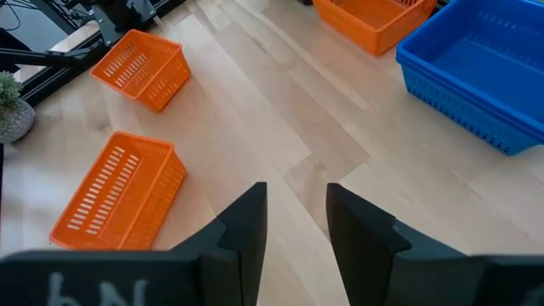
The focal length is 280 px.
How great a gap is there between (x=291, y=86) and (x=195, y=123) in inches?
6.31

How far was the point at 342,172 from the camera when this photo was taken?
312 millimetres

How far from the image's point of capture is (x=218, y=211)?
339mm

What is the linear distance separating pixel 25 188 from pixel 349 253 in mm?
627

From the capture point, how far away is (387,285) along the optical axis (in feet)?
0.201

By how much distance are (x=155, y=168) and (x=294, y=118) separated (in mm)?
211

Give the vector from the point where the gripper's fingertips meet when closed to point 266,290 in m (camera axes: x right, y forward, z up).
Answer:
(-0.016, 0.168, -0.120)

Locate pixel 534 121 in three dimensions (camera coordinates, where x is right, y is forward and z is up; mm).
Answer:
(197, 204, 24)

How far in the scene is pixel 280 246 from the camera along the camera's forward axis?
0.962ft

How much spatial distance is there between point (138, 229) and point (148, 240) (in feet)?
0.093

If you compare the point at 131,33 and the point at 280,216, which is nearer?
the point at 280,216

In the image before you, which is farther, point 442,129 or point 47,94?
point 47,94

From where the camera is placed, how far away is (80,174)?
1.517 ft

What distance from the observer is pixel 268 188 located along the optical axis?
0.332 m

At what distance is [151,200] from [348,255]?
0.949 feet

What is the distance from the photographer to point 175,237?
34.0 cm

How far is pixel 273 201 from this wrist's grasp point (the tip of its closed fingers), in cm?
21.6

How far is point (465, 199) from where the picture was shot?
0.259 meters

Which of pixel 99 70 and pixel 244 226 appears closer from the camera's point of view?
pixel 244 226

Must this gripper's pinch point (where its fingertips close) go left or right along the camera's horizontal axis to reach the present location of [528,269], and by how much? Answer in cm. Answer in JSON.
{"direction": "right", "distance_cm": 2.2}

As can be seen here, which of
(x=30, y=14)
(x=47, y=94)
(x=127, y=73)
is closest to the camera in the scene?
(x=127, y=73)

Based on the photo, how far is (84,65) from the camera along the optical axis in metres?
0.633

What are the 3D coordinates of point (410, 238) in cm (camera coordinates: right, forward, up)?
(3.3, 6.4, -2.0)

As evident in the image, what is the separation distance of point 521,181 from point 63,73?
0.828 metres

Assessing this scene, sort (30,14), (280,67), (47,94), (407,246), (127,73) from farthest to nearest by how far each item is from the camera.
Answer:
1. (30,14)
2. (47,94)
3. (127,73)
4. (280,67)
5. (407,246)

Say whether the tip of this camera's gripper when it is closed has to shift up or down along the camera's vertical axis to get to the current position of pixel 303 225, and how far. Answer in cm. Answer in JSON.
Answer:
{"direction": "down", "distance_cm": 6.0}

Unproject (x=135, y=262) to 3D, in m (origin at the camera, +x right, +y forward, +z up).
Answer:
(-0.017, 0.034, -0.014)
